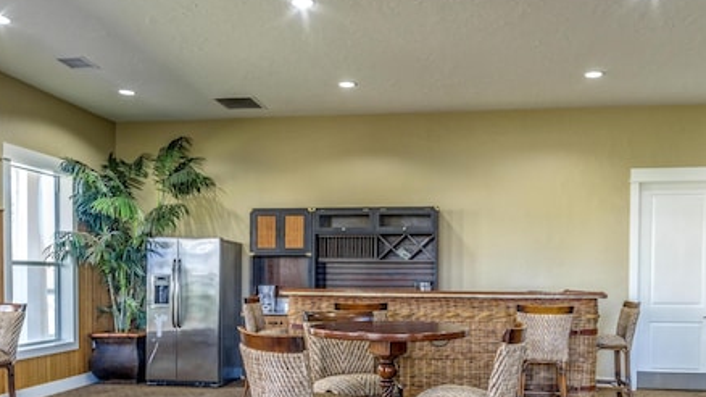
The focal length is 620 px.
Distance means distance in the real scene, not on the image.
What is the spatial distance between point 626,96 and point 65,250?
6.04 metres

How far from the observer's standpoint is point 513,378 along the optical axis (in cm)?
280

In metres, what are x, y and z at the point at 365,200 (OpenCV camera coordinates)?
(0.14, 0.03, 7.38)

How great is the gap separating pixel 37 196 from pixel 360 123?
3686mm

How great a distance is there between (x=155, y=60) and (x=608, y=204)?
505 centimetres

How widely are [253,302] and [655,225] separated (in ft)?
15.0

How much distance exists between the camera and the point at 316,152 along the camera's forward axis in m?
7.50

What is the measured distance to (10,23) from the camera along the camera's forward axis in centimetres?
436

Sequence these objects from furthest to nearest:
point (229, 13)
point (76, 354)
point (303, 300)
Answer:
point (76, 354) > point (303, 300) > point (229, 13)

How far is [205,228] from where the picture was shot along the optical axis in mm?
7537

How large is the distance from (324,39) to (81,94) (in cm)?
303

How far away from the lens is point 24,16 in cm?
425

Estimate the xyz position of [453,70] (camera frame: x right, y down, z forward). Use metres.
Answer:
(0.89, -1.14, 5.62)

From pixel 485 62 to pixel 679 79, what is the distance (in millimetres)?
1983

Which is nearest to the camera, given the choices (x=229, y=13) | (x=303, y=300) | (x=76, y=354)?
(x=229, y=13)

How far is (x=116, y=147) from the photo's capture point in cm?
767

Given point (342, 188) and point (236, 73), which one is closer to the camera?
point (236, 73)

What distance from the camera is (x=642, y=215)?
706 cm

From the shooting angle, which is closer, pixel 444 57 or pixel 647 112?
pixel 444 57

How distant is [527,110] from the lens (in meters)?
7.21

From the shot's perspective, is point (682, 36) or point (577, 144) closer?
point (682, 36)

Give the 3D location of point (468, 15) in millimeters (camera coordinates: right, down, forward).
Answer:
(784, -1254, 4341)

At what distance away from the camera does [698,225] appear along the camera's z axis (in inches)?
275
